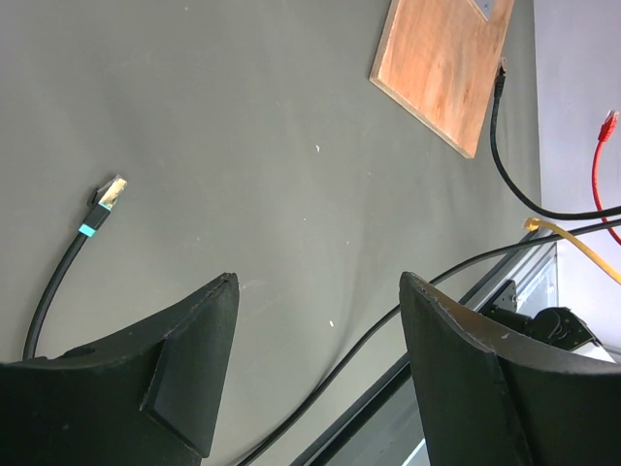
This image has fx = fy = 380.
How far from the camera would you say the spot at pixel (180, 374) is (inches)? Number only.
3.5

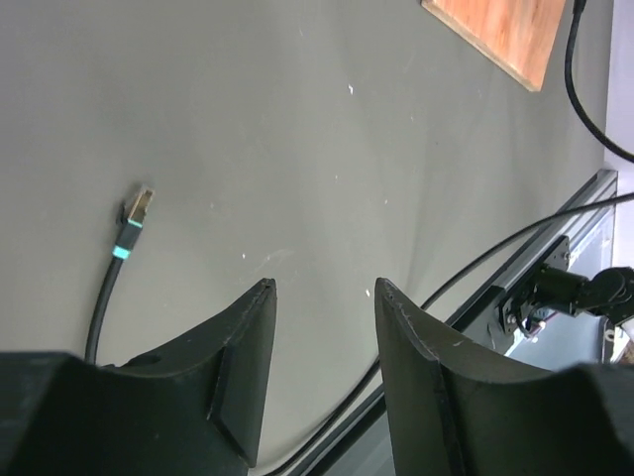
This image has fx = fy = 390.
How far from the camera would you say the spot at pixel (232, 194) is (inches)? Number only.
10.5

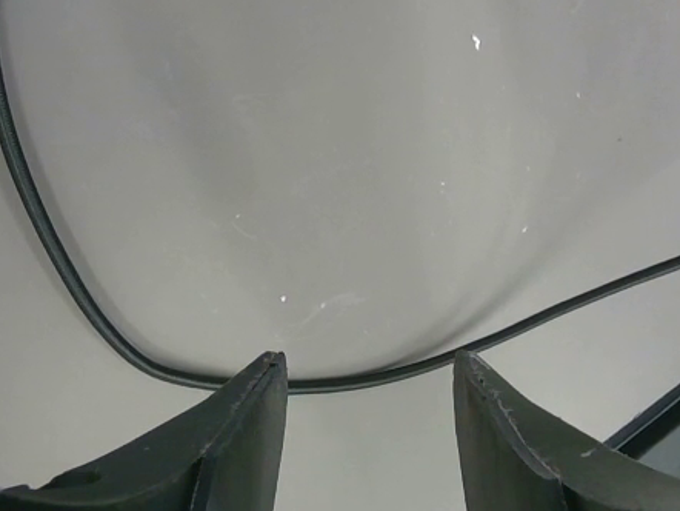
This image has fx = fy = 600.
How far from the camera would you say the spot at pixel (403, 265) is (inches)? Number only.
12.0

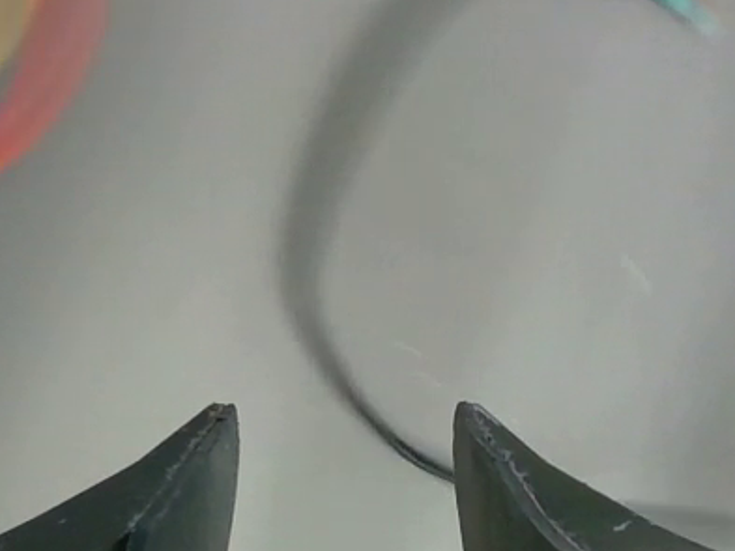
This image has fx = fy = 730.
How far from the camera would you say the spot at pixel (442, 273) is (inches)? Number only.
14.7

